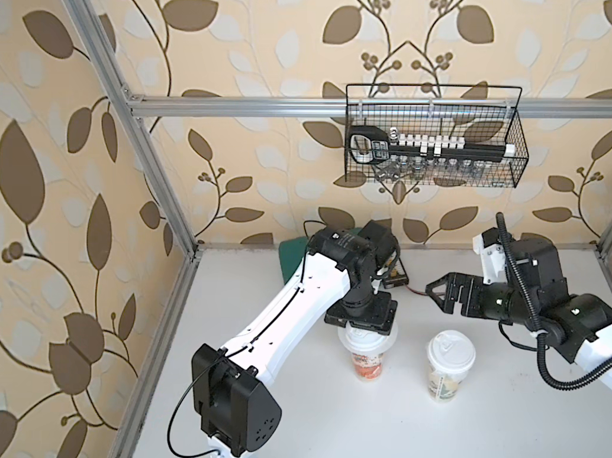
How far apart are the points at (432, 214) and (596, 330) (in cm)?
71.1
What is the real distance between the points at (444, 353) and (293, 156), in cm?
59.6
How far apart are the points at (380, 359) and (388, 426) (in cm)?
14.4
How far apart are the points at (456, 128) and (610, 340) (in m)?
0.642
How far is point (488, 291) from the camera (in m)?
0.678
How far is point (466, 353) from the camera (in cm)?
81.5
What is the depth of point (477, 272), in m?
0.690
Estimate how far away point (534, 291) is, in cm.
57.8
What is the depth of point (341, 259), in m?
0.573
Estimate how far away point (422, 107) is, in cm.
92.5
